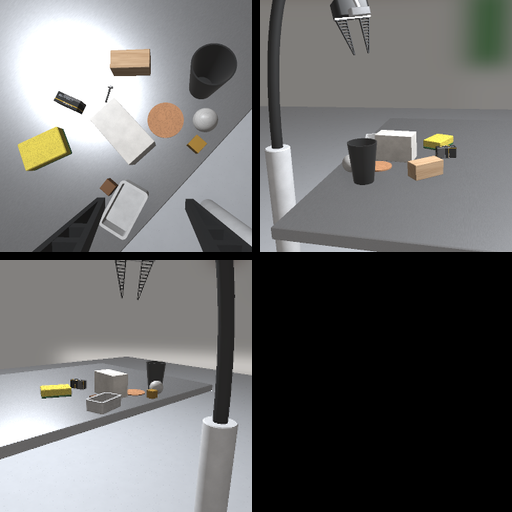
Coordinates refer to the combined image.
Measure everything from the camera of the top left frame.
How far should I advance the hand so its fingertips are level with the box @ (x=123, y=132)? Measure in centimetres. 27.7 centimetres
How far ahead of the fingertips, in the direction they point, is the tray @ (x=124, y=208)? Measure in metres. 0.315 metres
